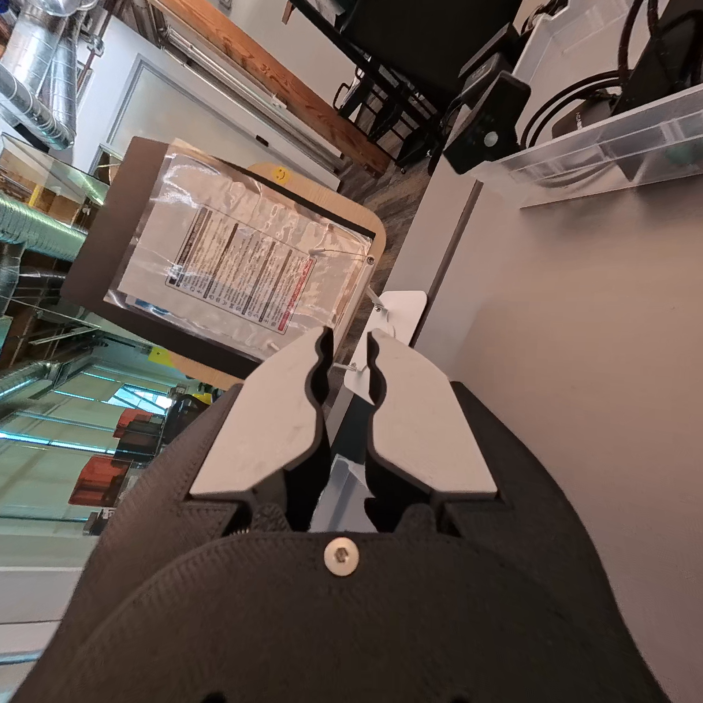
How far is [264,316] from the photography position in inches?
17.37

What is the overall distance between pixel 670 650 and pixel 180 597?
12.34 inches

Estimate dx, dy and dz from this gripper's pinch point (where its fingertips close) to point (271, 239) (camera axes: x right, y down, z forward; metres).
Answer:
(-0.117, -0.157, 0.292)

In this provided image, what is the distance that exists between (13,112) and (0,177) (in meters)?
0.864

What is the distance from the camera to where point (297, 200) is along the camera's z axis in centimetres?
43.8

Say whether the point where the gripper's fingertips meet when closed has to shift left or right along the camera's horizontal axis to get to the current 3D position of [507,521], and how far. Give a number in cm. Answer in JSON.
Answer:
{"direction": "right", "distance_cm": 3.1}

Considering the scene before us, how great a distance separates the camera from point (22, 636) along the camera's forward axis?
2.082 meters

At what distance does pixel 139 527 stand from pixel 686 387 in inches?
13.46

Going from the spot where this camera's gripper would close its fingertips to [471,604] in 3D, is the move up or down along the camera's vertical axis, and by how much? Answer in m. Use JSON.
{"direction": "down", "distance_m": 0.047}

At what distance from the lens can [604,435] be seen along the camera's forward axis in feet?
0.838

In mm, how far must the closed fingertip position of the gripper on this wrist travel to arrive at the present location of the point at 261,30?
5517

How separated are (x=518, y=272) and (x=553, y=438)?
0.214m

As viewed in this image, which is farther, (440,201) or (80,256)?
(440,201)

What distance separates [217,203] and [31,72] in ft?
10.985

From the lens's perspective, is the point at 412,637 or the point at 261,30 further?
the point at 261,30

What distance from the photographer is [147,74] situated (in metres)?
3.062

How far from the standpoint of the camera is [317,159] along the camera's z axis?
4410 mm

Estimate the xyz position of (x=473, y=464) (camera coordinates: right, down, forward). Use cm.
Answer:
(2.9, 2.6, 6.9)

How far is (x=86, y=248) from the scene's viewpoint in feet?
1.542

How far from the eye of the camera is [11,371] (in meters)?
3.936

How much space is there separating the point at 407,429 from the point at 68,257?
234.07 inches

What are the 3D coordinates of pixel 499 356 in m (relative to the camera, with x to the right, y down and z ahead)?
(0.184, 0.006, 0.365)

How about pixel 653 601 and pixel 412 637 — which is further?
pixel 653 601

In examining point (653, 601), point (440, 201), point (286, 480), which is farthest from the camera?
point (440, 201)

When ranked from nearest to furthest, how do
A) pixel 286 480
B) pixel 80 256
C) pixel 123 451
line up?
pixel 286 480 < pixel 80 256 < pixel 123 451

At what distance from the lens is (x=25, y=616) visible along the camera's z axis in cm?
214.8

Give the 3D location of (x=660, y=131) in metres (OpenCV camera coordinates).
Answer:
(0.249, -0.178, 0.238)
